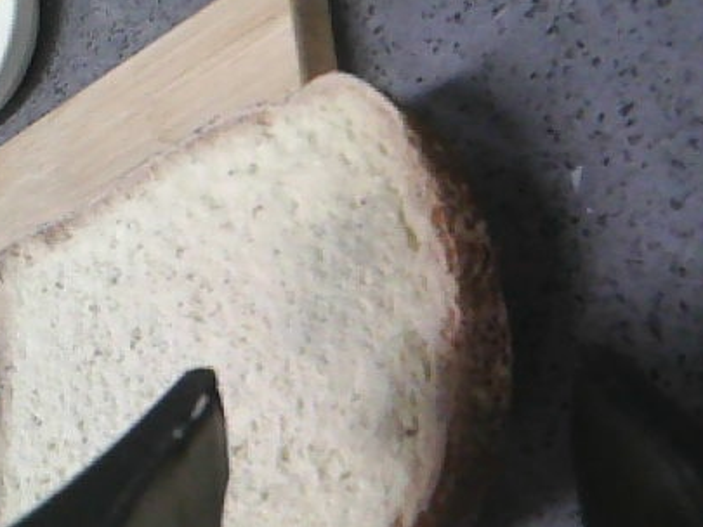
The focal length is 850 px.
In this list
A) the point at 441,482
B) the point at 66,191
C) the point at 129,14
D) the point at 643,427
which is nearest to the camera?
the point at 643,427

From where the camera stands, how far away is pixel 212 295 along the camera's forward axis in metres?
0.184

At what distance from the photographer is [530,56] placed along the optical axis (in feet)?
0.614

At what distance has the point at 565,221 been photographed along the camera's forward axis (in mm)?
172

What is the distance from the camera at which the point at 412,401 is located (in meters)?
0.147

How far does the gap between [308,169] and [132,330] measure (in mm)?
58

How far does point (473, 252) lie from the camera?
0.499ft

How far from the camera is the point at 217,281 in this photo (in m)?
0.184

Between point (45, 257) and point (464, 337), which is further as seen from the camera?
point (45, 257)

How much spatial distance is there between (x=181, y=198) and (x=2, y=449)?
0.079 m

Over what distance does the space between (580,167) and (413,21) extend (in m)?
0.065

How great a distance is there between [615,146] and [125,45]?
0.619 ft

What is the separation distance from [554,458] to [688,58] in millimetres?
82

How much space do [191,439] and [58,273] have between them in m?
0.140

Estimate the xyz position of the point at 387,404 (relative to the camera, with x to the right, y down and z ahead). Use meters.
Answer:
(0.006, 0.024, 0.150)

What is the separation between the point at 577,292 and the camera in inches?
6.59

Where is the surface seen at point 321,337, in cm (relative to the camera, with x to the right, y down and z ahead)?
(-0.5, 1.4, 16.2)

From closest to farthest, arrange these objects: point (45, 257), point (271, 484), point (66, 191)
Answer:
point (271, 484) < point (45, 257) < point (66, 191)

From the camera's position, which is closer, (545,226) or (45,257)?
(545,226)

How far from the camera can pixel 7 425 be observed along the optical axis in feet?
0.723

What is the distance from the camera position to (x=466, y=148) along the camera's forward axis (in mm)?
192

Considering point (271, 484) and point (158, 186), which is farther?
point (158, 186)

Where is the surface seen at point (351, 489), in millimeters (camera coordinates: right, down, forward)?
(0, 39, 151)
